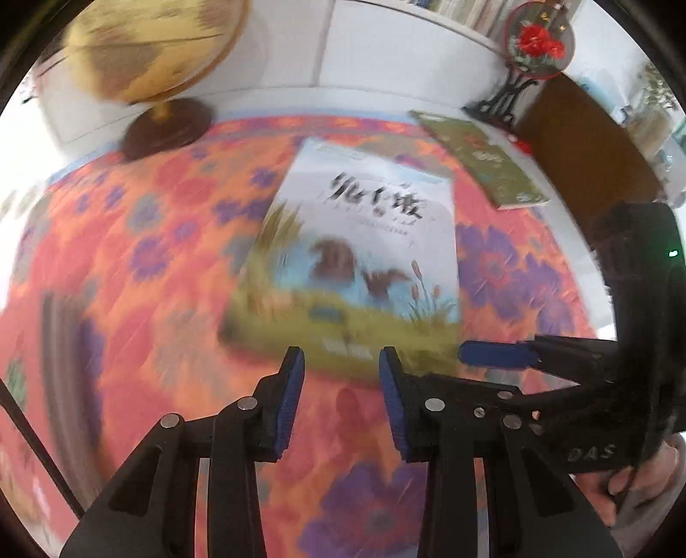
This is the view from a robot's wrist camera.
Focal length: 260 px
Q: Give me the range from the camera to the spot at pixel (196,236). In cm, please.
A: 18.3 cm
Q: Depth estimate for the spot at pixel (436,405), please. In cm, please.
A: 8.0 cm
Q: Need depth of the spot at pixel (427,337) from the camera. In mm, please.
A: 186 mm
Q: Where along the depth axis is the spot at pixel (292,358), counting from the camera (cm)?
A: 11.1 cm
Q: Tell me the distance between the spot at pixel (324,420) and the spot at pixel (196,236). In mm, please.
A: 164 mm
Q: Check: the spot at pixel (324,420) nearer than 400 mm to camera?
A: Yes
